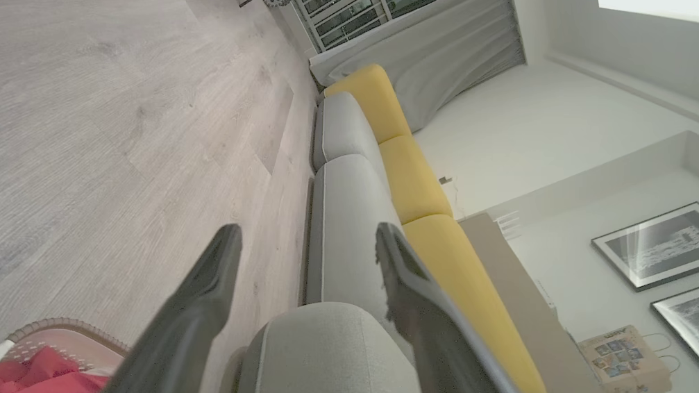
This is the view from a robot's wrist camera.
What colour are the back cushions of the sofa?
The back cushions are yellow.
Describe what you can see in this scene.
The view is tilted and shows a room with a pale wood-look floor and a long sofa against one side. There is a curtain by a window at the far end, and framed pictures and a paper bag with handles are off to the right. A basket holding something red sits in the lower left corner, and two gripper fingers reach in from the bottom.
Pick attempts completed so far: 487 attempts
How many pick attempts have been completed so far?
487 attempts.
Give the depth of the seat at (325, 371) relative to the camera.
0.61m.
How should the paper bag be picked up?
Gently, by both handles.
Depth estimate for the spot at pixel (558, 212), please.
2.54m.
